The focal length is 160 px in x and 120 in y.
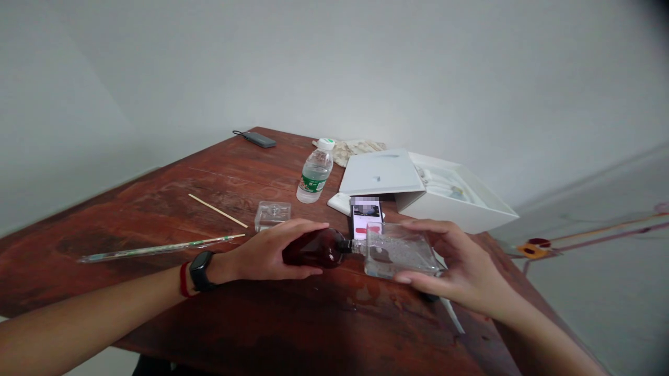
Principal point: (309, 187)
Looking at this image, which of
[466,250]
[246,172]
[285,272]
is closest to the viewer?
[466,250]

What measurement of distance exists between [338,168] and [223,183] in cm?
39.6

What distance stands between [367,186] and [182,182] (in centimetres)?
50.6

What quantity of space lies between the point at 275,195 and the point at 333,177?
22.6 centimetres

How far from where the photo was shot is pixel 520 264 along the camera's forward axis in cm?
101.9

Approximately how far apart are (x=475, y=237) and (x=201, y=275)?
620 millimetres

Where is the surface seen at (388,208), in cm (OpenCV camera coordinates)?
(24.0, 8.5, 49.4)

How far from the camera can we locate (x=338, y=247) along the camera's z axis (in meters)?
0.235

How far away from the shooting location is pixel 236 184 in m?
0.461

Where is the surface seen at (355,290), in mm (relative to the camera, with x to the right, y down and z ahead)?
(81, 240, 286)

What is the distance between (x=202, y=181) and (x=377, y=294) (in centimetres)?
51.9

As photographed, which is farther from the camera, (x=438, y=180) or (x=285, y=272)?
(x=438, y=180)

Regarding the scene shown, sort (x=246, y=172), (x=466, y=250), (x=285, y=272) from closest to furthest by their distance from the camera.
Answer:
(x=466, y=250)
(x=285, y=272)
(x=246, y=172)

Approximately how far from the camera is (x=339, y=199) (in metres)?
0.446

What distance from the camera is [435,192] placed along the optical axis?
0.495 m

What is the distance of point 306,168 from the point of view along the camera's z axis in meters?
0.363

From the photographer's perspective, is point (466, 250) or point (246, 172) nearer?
point (466, 250)

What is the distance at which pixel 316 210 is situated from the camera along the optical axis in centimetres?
42.8

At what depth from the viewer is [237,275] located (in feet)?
0.710

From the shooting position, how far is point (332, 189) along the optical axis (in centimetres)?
51.5

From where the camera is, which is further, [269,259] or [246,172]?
[246,172]

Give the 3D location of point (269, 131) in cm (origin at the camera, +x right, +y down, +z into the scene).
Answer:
(-20.6, -38.2, 84.2)

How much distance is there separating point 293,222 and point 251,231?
0.461 ft
